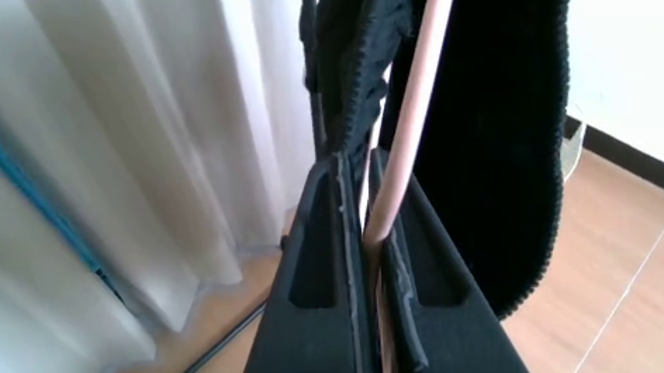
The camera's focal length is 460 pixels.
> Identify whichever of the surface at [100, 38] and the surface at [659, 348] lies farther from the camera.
the surface at [659, 348]
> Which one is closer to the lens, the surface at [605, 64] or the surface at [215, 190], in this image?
the surface at [215, 190]
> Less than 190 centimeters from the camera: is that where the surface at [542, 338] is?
yep
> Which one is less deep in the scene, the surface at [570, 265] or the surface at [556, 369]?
the surface at [556, 369]
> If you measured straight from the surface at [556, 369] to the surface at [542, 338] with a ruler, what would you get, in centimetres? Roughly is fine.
8 centimeters
